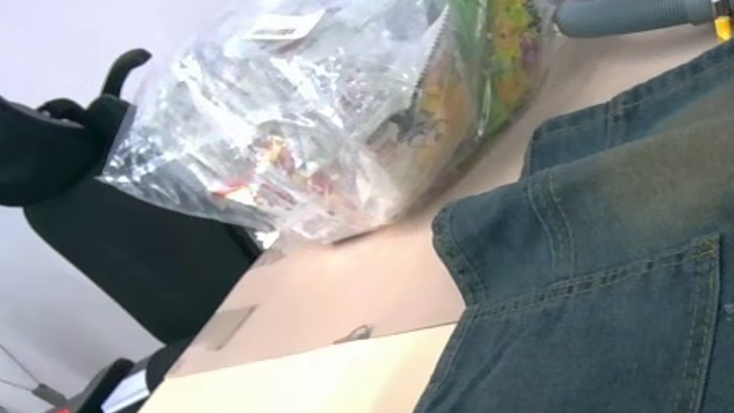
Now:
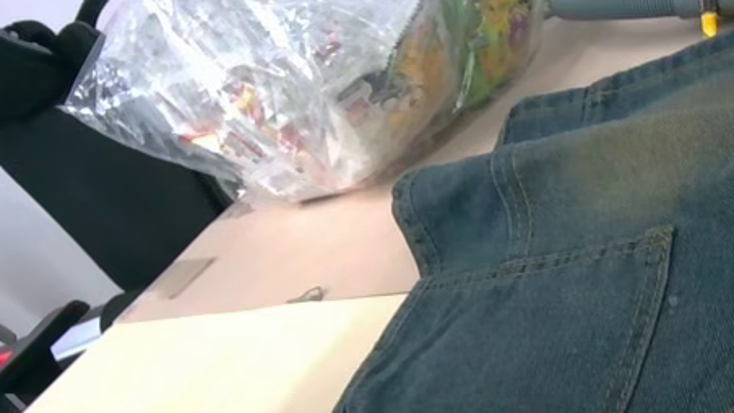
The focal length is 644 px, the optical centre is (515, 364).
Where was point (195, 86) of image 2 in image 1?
[226, 145]
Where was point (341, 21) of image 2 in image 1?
[364, 69]
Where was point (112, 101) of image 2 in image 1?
[147, 167]
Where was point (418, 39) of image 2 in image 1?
[438, 76]
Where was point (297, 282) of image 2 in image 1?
[342, 322]
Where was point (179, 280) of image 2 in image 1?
[223, 331]
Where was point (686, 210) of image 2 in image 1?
[730, 217]
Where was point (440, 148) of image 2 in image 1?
[465, 176]
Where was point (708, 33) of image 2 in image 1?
[723, 36]
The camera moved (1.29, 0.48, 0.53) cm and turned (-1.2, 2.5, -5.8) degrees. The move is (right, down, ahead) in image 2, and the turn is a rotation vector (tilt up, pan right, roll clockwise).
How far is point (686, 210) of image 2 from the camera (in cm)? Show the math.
Match in image 1: (730, 217)
Lens distortion: small
With the camera's turn undone = (730, 217) rotated by (1.2, -2.5, 5.8) degrees = (714, 226)
Parallax in x = 714 − 686 = 28 px
Pixels from centre = 714 − 515 = 199 px
Depth = (focal length × move right − pixels from centre × move ahead) / parallax = (644 × 1.29 − 199 × 0.53) / 28 = (830.76 − 105.47) / 28 = 725.29 / 28 = 25.9 cm
